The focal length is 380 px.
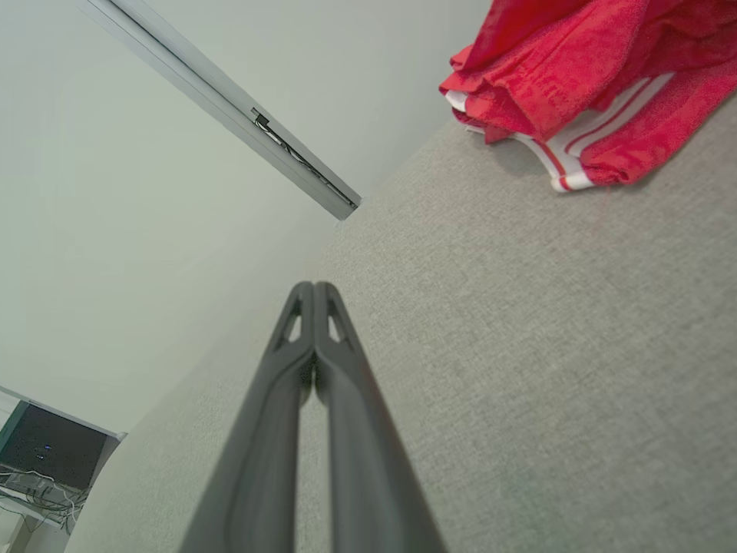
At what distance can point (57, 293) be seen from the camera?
766mm

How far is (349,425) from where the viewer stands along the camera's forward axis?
0.063 meters

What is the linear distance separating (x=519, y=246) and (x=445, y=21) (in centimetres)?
52.8

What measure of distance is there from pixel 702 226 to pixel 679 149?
0.165ft

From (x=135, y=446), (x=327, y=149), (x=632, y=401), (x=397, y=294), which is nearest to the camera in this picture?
(x=632, y=401)

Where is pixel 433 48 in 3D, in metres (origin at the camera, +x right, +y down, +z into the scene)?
(0.103, -0.367, 0.613)

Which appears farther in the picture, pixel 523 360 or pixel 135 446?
pixel 135 446

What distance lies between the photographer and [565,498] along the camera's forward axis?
149mm

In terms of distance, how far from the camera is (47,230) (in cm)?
67.8

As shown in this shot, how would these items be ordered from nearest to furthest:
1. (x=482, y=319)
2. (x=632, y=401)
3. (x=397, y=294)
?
(x=632, y=401) → (x=482, y=319) → (x=397, y=294)

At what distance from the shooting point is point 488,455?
17.5 centimetres

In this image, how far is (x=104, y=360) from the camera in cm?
90.4

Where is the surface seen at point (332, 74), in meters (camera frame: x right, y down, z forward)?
(-0.060, -0.334, 0.609)

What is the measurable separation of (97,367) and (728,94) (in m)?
1.199

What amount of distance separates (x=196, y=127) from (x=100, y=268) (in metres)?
0.394

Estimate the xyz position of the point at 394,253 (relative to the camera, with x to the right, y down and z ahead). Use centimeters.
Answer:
(2.1, -1.9, 31.2)

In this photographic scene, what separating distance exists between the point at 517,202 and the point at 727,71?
0.366 feet

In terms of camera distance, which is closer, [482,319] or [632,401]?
[632,401]

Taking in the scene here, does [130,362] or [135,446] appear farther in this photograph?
[130,362]

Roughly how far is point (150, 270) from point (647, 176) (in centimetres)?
84.0

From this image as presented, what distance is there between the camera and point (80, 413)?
1.011m

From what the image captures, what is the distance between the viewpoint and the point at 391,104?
2.144ft

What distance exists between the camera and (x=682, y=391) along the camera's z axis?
144 millimetres
